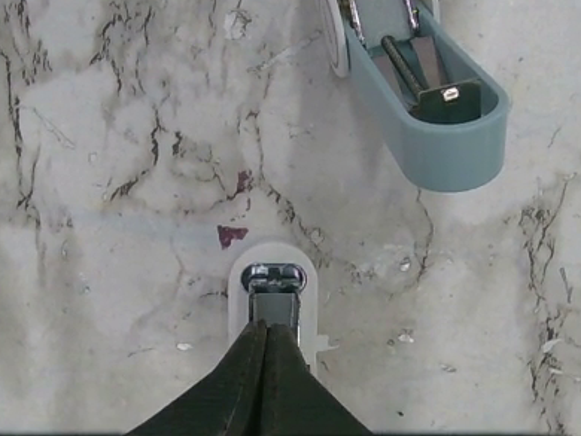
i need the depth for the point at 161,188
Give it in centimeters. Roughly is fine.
18 cm.

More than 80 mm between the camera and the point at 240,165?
Yes.

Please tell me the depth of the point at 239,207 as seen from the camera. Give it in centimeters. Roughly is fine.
18 cm.

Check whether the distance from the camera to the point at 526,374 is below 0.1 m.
No.

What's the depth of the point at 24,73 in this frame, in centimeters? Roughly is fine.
17 cm.

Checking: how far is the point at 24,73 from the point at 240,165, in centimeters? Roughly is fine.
7 cm.

